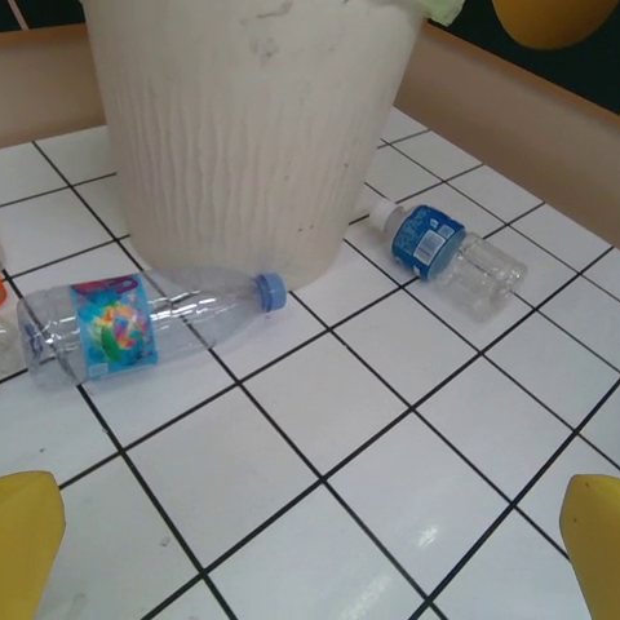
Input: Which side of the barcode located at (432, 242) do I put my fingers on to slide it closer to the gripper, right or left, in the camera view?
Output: right
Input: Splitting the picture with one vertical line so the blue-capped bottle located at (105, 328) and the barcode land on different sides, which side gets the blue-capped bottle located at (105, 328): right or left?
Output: left
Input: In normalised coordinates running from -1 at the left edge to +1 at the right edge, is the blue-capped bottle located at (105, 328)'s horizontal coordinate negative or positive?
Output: negative
